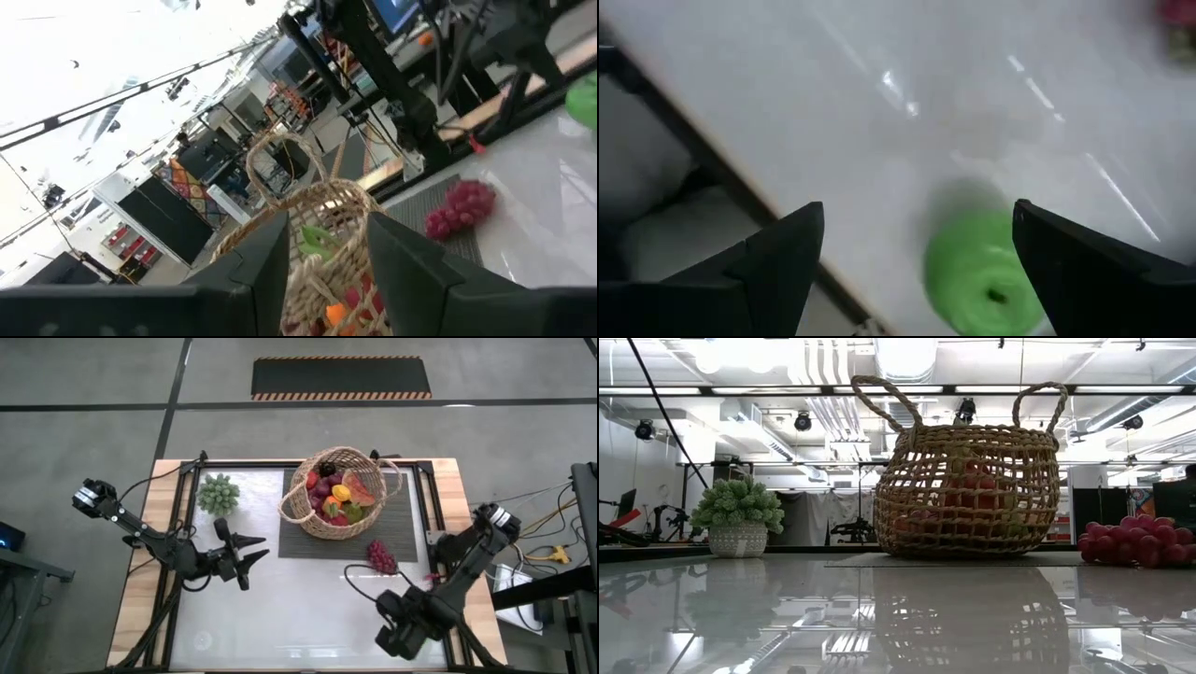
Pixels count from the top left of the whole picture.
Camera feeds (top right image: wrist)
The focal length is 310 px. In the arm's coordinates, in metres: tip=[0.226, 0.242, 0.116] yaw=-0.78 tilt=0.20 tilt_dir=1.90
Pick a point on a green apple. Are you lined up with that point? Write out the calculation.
Green apple: pixel (984, 292)
Spot straight below the gripper: (940, 147)
Offset right in the image ≈ 0.032 m
Offset up in the image ≈ -0.068 m
Image right, in the arm's axes = (cos(yaw), sin(yaw)) = (cos(-0.78), sin(-0.78)) = (0.711, -0.703)
Image up, in the arm's axes = (-sin(yaw), cos(yaw)) = (0.703, 0.711)
Move = offset right * image right + offset up * image up = 0.032 * (0.711, -0.703) + (-0.068) * (0.703, 0.711) = (-0.025, -0.071) m
Goal = tip + move = (0.226, 0.242) + (-0.025, -0.071) = (0.201, 0.171) m
Distance to move = sqrt((-0.025)^2 + (-0.071)^2) = 0.075 m
Lined up (within 0.02 m)? 0.075 >= 0.02, so no
